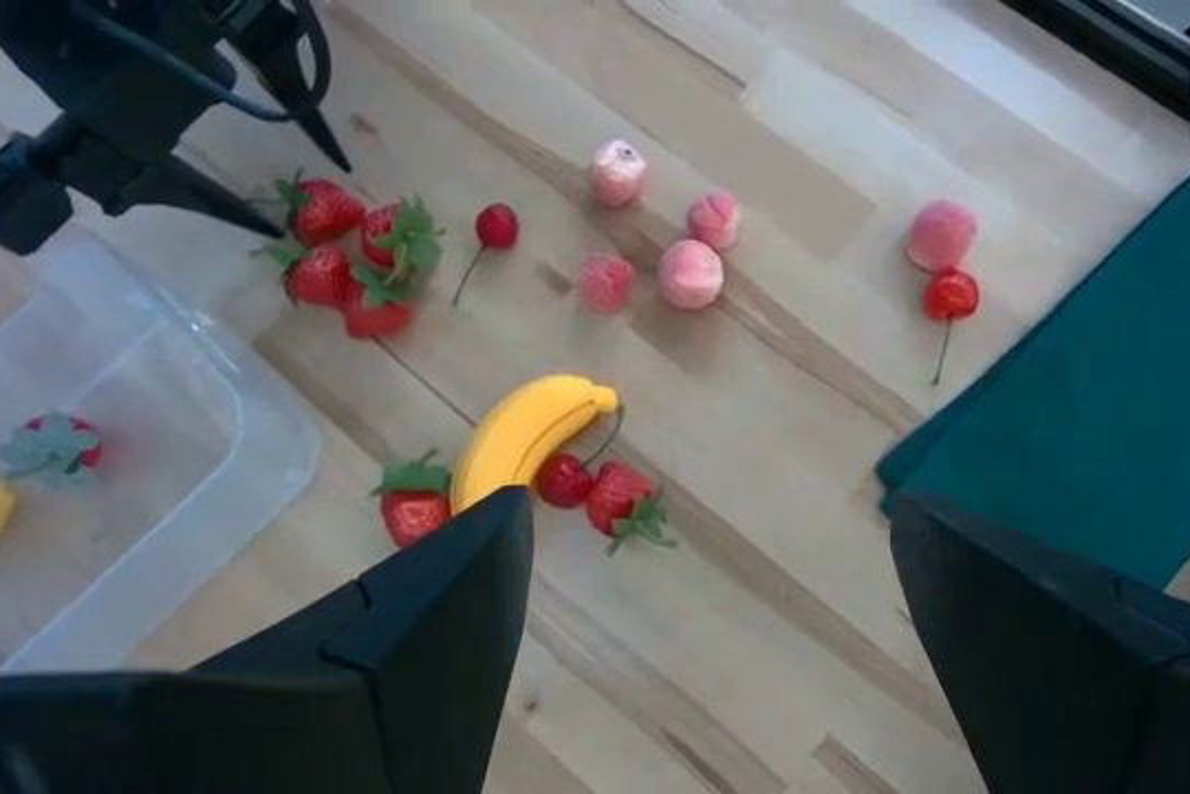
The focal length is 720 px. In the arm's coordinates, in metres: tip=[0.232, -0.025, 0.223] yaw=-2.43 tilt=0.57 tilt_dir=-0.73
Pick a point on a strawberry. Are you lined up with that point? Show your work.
Strawberry: at (45, 442)
Going straight down, the gripper lands at: (730, 535)
Gap right in the picture ~ -0.348 m
Gap up in the picture ~ 0.044 m
Picture right, in the arm's axes = (cos(yaw), sin(yaw)) = (cos(-2.43), sin(-2.43)) = (-0.757, -0.653)
Picture up, in the arm's axes = (-sin(yaw), cos(yaw)) = (0.653, -0.757)
Move = gap right * picture right + gap up * picture up = -0.348 * (-0.757, -0.653) + 0.044 * (0.653, -0.757) = (0.292, 0.194) m
Goal = tip + move = (0.232, -0.025) + (0.292, 0.194) = (0.524, 0.169) m
Length of the move = sqrt(0.292**2 + 0.194**2) = 0.351 m
Lined up (within 0.02 m)? 0.351 >= 0.02, so no
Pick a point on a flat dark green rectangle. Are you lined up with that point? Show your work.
Flat dark green rectangle: at (1131, 376)
Going straight down, the gripper lands at: (730, 535)
Gap right in the picture ~ 0.190 m
Gap up in the picture ~ 0.075 m
Picture right, in the arm's axes = (cos(yaw), sin(yaw)) = (cos(-2.43), sin(-2.43)) = (-0.757, -0.653)
Picture up, in the arm's axes = (-sin(yaw), cos(yaw)) = (0.653, -0.757)
Move = gap right * picture right + gap up * picture up = 0.190 * (-0.757, -0.653) + 0.075 * (0.653, -0.757) = (-0.095, -0.181) m
Goal = tip + move = (0.232, -0.025) + (-0.095, -0.181) = (0.137, -0.206) m
Length of the move = sqrt((-0.095)**2 + (-0.181)**2) = 0.204 m
Lined up (within 0.02 m)? 0.204 >= 0.02, so no
